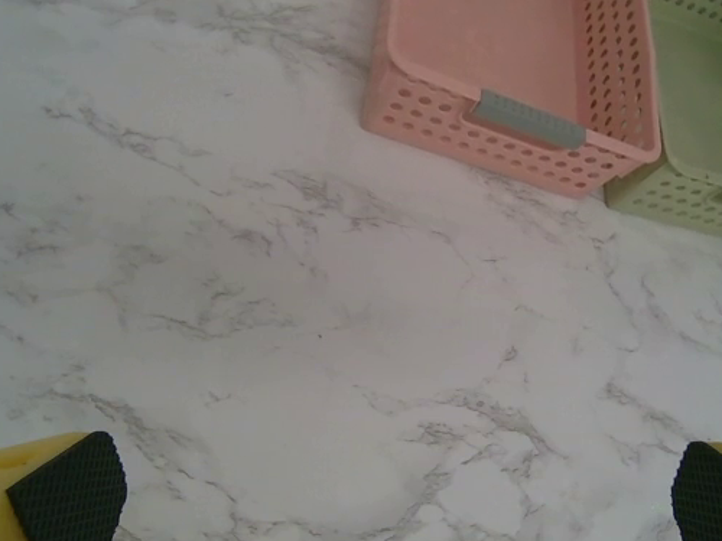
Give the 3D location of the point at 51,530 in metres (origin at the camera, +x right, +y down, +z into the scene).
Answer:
(-0.043, 0.037, 0.080)

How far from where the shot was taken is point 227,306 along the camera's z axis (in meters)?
0.339

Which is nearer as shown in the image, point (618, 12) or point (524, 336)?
point (524, 336)

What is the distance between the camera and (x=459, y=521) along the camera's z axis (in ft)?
1.082

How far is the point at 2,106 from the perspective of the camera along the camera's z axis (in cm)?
34.6

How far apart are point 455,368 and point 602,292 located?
5.92 inches

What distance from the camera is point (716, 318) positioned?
1.512 ft

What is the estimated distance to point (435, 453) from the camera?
13.46 inches

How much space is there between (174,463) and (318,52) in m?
0.308

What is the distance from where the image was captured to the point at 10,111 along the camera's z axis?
34.5cm

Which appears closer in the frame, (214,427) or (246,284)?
(214,427)

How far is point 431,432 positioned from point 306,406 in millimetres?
80

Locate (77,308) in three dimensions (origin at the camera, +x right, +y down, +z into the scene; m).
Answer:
(-0.154, 0.021, 0.314)

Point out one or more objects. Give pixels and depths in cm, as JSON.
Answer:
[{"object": "pink basket", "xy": [511, 49], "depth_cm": 49.8}]

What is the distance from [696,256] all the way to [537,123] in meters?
0.233

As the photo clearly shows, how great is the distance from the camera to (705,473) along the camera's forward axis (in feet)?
0.272

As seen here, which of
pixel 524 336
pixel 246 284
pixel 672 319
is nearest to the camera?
pixel 246 284

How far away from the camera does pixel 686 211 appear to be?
0.454 meters
